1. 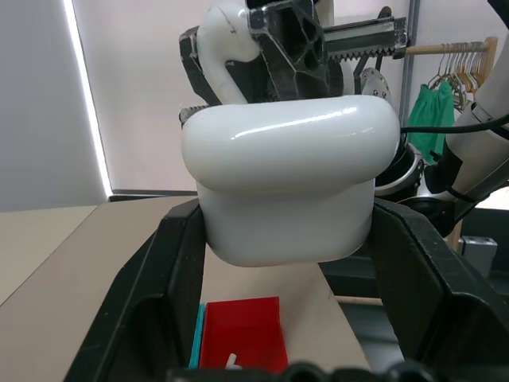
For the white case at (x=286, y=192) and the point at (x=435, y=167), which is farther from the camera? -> Of the pair the white case at (x=286, y=192) and the point at (x=435, y=167), the one farther out is the point at (x=435, y=167).
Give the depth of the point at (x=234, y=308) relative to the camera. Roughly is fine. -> The distance from the camera to the point at (x=234, y=308) comes out to 30 centimetres.
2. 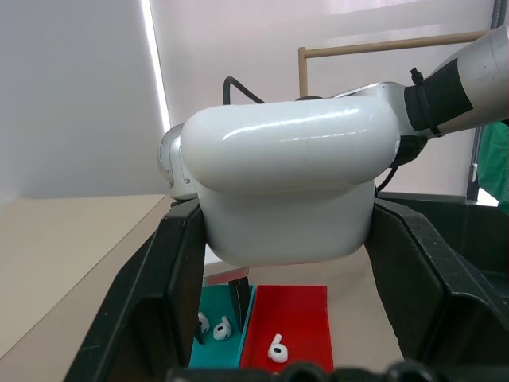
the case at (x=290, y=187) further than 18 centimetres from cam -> no
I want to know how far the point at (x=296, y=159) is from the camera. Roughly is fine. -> In camera coordinates, the point at (x=296, y=159) has a depth of 7 centimetres.
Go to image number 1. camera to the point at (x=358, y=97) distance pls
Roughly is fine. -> The point at (x=358, y=97) has a depth from the camera of 8 centimetres.
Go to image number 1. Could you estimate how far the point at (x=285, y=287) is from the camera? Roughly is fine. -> Along the camera's viewing axis, the point at (x=285, y=287) is 37 centimetres out.
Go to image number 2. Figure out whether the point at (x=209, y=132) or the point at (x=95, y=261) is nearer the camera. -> Of the point at (x=95, y=261) and the point at (x=209, y=132), the one in front from the camera's view is the point at (x=209, y=132).
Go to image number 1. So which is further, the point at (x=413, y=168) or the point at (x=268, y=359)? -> Depth comparison of the point at (x=413, y=168) and the point at (x=268, y=359): the farther is the point at (x=413, y=168).
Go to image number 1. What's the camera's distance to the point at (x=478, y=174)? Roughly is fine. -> By my estimate, the point at (x=478, y=174) is 29 centimetres from the camera.
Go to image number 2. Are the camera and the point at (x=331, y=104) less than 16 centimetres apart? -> yes
